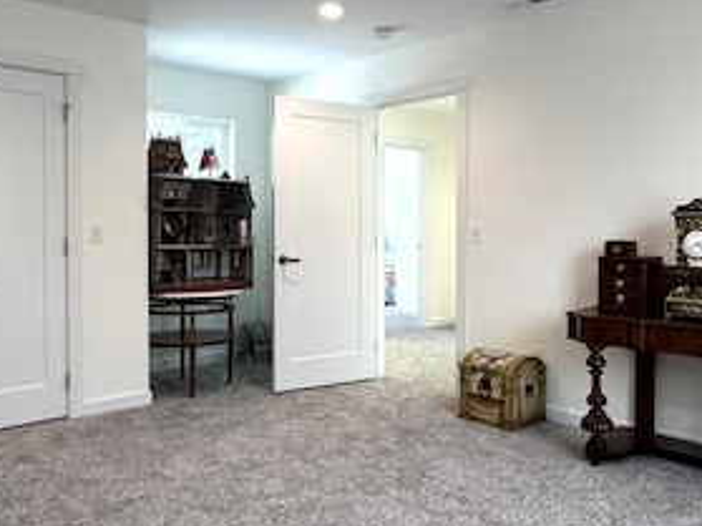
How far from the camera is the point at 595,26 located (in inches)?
153

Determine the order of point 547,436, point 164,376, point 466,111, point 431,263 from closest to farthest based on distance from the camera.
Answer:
1. point 547,436
2. point 466,111
3. point 164,376
4. point 431,263

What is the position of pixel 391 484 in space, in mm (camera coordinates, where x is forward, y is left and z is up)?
(3150, -193, -997)

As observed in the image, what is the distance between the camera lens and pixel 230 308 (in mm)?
5041

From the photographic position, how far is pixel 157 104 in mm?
5624

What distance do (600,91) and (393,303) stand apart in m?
5.43

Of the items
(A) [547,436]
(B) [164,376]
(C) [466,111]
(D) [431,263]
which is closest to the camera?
(A) [547,436]

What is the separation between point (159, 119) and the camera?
5789 mm

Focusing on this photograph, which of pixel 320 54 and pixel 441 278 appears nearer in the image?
pixel 320 54

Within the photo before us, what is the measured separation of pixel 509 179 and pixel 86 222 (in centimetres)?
267

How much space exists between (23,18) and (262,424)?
8.96 ft

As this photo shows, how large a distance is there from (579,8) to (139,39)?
2.76 meters

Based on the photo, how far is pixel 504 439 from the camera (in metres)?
3.82

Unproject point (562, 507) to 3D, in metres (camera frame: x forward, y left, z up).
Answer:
(2.88, -0.89, -1.02)

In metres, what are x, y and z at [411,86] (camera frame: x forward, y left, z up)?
(4.94, -0.45, 1.29)

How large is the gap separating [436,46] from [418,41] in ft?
0.45

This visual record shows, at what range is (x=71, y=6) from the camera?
13.5 ft

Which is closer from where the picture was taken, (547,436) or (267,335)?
(547,436)

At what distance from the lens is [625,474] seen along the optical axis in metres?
3.25

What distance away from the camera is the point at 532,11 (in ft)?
13.5

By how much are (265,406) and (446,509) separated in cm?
189

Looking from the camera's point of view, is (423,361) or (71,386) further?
(423,361)

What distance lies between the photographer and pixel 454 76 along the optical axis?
466 cm
